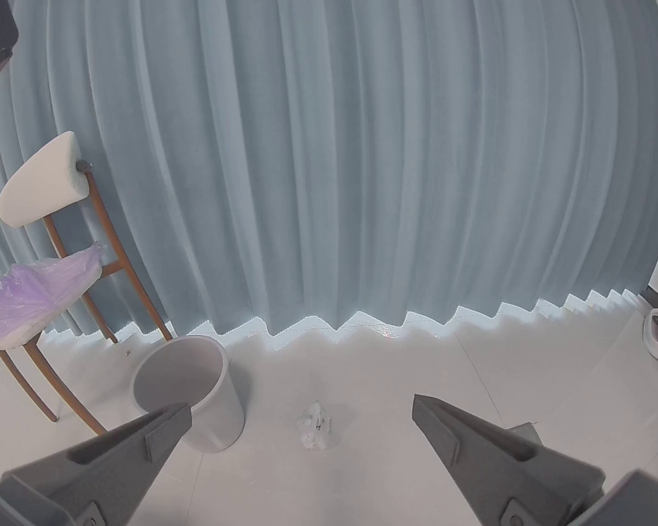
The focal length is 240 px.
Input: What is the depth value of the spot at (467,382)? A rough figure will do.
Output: 25 inches
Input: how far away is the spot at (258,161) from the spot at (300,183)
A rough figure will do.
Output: 5 inches
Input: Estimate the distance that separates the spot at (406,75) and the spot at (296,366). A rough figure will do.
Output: 33 inches
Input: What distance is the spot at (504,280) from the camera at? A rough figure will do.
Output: 32 inches
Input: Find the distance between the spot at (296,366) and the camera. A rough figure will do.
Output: 28 inches
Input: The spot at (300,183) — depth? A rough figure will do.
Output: 23 inches
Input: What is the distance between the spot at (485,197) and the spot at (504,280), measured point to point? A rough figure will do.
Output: 14 inches
